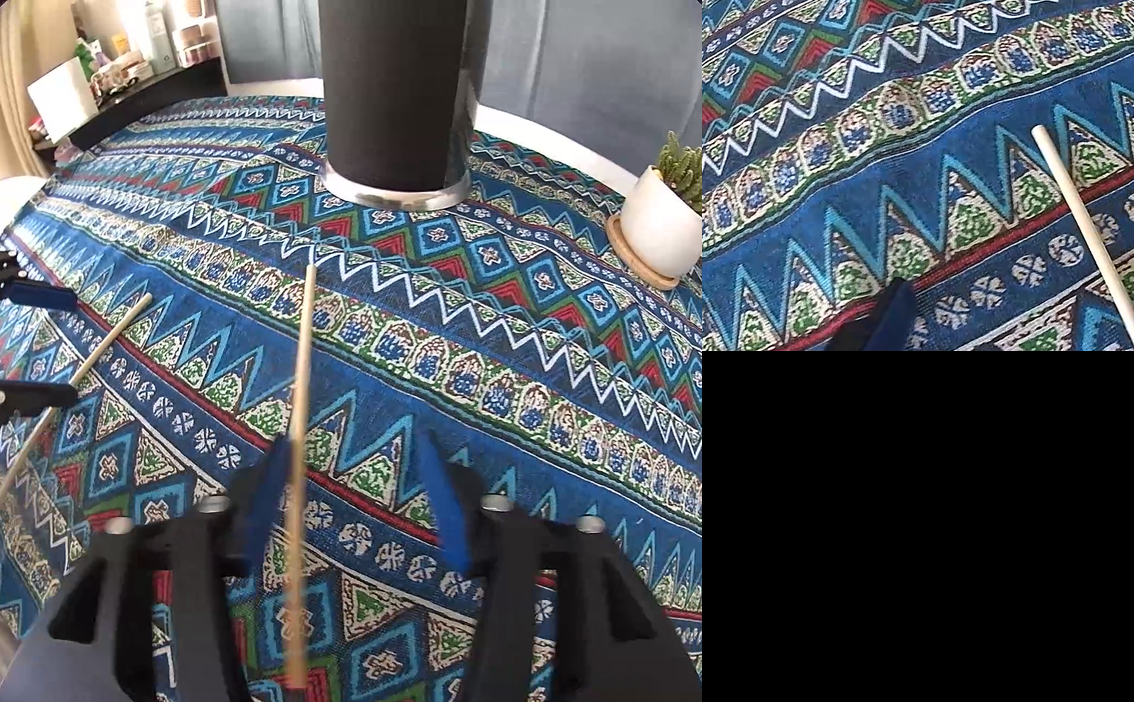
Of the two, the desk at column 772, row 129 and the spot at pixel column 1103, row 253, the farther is the desk at column 772, row 129.
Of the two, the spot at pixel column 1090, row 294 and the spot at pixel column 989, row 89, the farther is the spot at pixel column 989, row 89.
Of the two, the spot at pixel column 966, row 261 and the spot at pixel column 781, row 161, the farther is the spot at pixel column 781, row 161.
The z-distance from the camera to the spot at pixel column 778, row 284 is 14.2 centimeters.
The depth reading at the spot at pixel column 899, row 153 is 15.3 centimeters.
